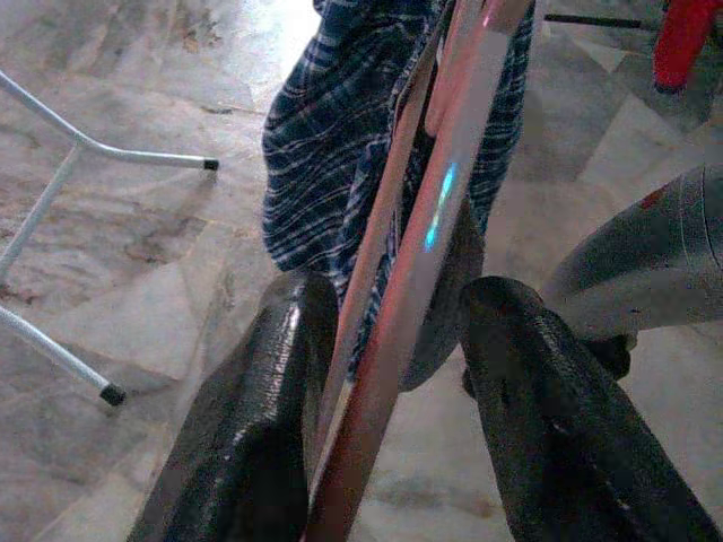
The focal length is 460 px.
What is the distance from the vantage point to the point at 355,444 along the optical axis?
68mm

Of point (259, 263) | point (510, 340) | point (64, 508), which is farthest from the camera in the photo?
point (259, 263)

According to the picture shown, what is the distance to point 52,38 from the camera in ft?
3.828

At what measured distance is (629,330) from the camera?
37.7 centimetres

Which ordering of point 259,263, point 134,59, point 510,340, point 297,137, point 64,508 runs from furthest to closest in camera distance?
point 134,59, point 259,263, point 64,508, point 297,137, point 510,340

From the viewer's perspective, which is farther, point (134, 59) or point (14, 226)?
point (134, 59)

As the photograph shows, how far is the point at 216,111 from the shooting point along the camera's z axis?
103.5cm

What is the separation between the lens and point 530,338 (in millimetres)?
71

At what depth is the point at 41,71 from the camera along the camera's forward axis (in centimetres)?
110.6

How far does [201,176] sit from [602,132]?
87.4 cm

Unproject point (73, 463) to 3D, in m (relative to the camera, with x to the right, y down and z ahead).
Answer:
(-0.445, 0.293, 0.690)

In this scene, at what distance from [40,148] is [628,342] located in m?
1.150

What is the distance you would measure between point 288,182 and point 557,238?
0.726 meters

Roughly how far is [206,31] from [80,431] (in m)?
0.991

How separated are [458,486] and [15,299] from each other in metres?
0.828

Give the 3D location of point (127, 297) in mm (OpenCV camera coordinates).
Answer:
(-432, 48, 821)

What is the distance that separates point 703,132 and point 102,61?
142.0cm

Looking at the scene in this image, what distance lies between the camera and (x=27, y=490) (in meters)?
0.673

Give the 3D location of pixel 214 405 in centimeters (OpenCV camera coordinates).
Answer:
(-2.0, 1.8, 6.1)

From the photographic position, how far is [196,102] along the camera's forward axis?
1.050 m

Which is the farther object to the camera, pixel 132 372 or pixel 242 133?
pixel 242 133

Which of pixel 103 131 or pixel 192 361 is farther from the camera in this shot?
pixel 103 131

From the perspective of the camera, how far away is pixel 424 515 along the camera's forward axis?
65.2 centimetres
